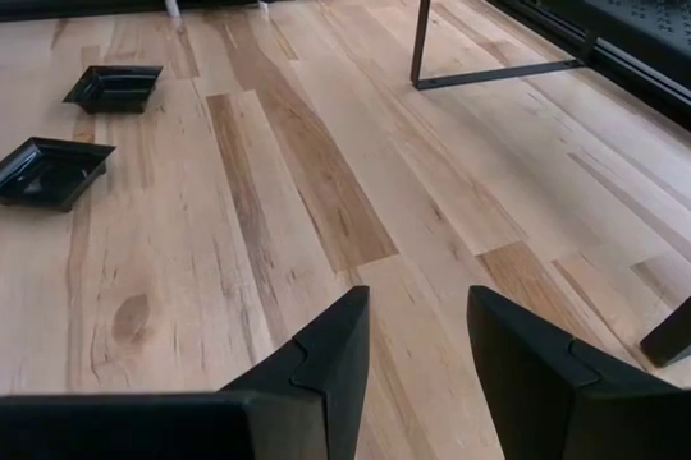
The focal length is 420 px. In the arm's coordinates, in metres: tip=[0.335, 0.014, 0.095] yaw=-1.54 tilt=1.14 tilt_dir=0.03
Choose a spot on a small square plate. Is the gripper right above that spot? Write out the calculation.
Small square plate: pixel (46, 173)
Where the gripper would land: (412, 444)
Error right in the picture ≈ -0.246 m
Error up in the picture ≈ 0.165 m
Picture right, in the arm's axes = (cos(yaw), sin(yaw)) = (cos(-1.54), sin(-1.54)) = (0.031, -1.000)
Picture up, in the arm's axes = (-sin(yaw), cos(yaw)) = (1.000, 0.031)
Move = error right × picture right + error up × picture up = -0.246 × (0.031, -1.000) + 0.165 × (1.000, 0.031) = (0.157, 0.251) m
New position = tip + move = (0.335, 0.014) + (0.157, 0.251) = (0.492, 0.265) m
Distance to move = √(0.157² + 0.251²) = 0.296 m
Lined up (within 0.02 m)? 0.296 ≥ 0.02, so no
